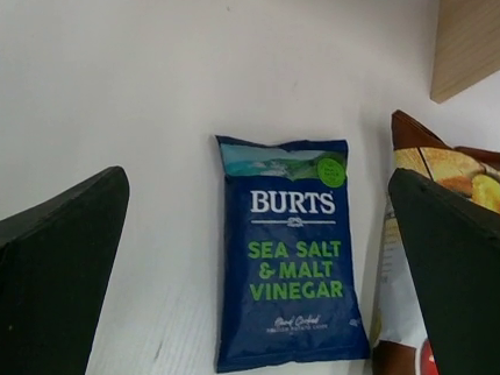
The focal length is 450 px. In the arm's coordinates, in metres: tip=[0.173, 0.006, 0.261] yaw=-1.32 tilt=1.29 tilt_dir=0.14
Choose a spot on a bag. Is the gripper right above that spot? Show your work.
Bag: pixel (291, 310)
Spot straight below the gripper: (155, 262)
Offset right in the picture ≈ 0.111 m
Offset up in the picture ≈ -0.036 m
Picture right, in the arm's axes = (cos(yaw), sin(yaw)) = (cos(-1.32), sin(-1.32)) = (0.248, -0.969)
Picture up, in the arm's axes = (-sin(yaw), cos(yaw)) = (0.969, 0.248)
Move = offset right × picture right + offset up × picture up = 0.111 × (0.248, -0.969) + (-0.036) × (0.969, 0.248) = (-0.007, -0.116) m
Target = tip + move = (0.173, 0.006) + (-0.007, -0.116) = (0.166, -0.110) m
Distance to move = √((-0.007)² + (-0.116)²) = 0.116 m
Lined up (within 0.02 m)? 0.116 ≥ 0.02, so no
